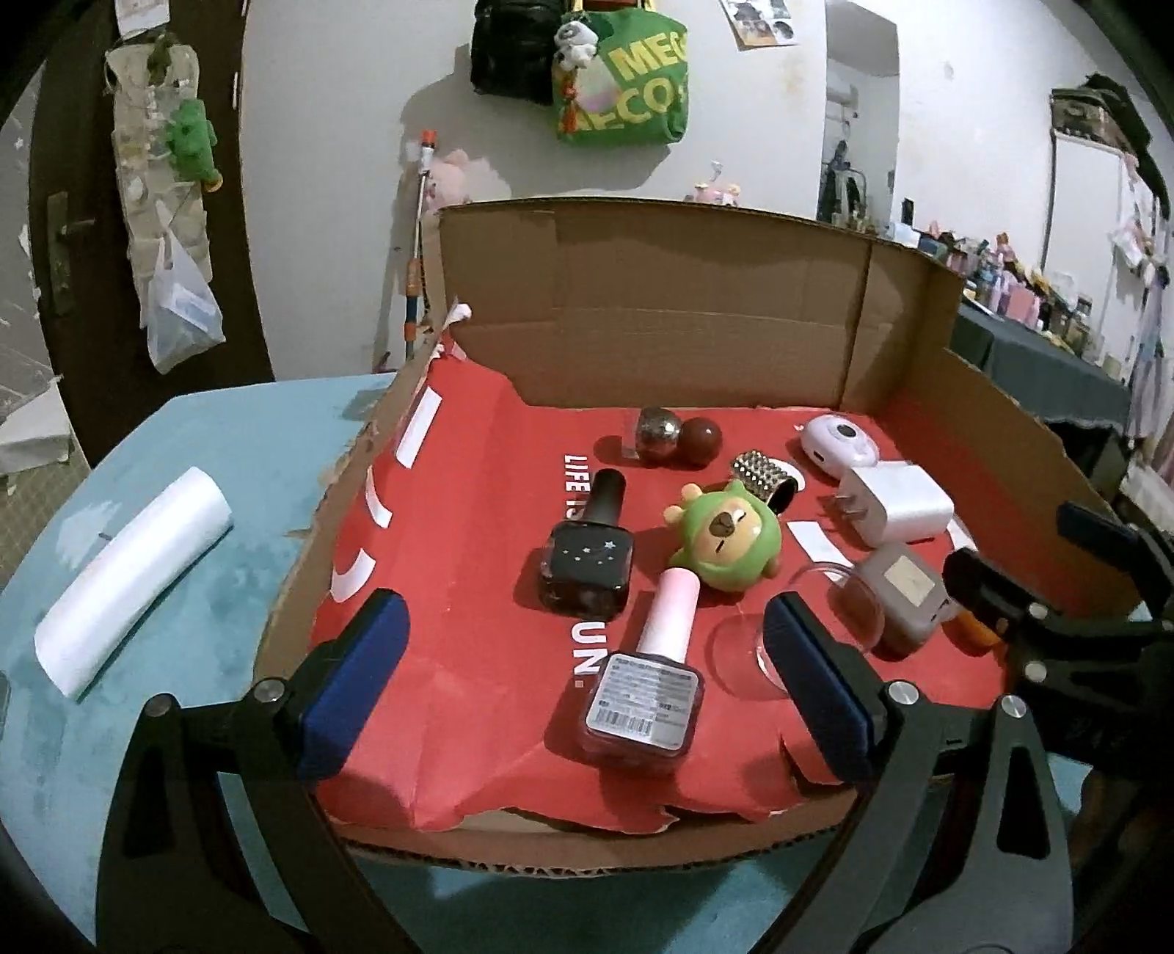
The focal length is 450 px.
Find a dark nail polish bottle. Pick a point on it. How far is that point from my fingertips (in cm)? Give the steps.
Where the fingertips would meet: pixel (581, 586), depth: about 13.1 cm
Dark nail polish bottle: pixel (585, 571), depth: about 16.3 cm
Forward = object depth - fingertip depth = 16.3 - 13.1 = 3.2 cm
Right of the fingertips: about 0.1 cm
Down from the fingertips: about 0.3 cm
Distance = sqrt(forward^2 + right^2 + down^2) = sqrt(3.2^2 + 0.1^2 + 0.3^2) = 3.2 cm
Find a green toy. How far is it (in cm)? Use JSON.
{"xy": [731, 534], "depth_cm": 16.2}
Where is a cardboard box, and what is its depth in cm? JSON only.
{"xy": [601, 303], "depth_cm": 26.4}
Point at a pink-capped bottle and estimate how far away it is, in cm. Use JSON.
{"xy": [637, 723], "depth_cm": 11.4}
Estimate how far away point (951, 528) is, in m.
0.207
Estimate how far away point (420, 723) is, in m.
0.117
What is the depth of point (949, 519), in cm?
18.9
